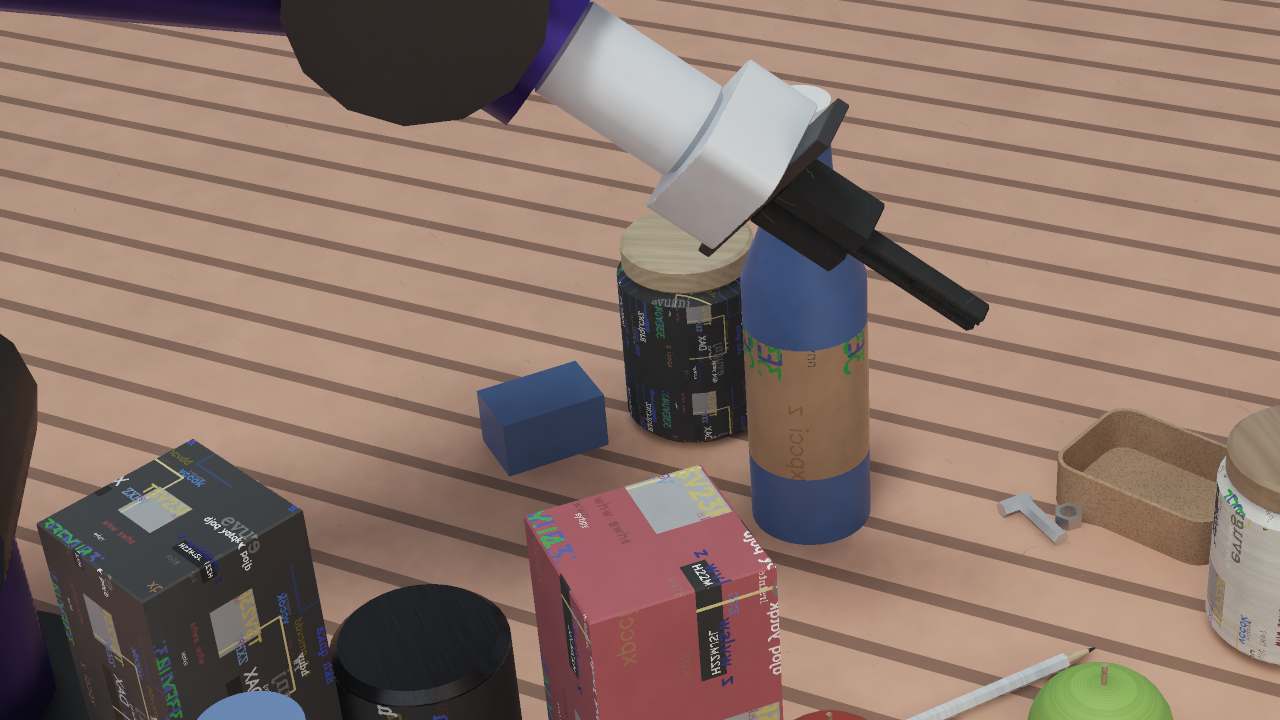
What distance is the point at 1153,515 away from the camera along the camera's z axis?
3.535 ft

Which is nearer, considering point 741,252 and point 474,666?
point 474,666

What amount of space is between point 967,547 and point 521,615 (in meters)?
0.221

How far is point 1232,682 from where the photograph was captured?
3.299ft

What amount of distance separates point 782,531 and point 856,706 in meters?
0.126

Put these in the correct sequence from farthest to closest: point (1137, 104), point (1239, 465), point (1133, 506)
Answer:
point (1137, 104)
point (1133, 506)
point (1239, 465)

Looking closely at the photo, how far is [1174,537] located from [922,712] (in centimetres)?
16.5

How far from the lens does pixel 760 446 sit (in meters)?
1.092

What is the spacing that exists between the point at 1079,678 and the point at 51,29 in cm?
106.2

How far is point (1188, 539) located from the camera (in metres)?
1.069

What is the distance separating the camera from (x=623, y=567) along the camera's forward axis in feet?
2.568

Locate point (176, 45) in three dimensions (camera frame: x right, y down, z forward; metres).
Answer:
(-0.344, -0.233, 1.657)

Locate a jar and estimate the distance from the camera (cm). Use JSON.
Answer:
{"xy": [682, 331], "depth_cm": 114.3}

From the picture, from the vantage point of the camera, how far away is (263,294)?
1348mm

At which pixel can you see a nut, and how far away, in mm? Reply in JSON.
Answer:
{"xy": [1068, 516], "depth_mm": 1114}

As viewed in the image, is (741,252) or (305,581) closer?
(305,581)

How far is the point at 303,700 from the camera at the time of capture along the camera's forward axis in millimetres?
858

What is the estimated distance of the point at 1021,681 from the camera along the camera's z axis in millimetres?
1008

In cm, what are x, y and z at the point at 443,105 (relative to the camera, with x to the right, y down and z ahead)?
(-7.8, -10.0, 88.2)
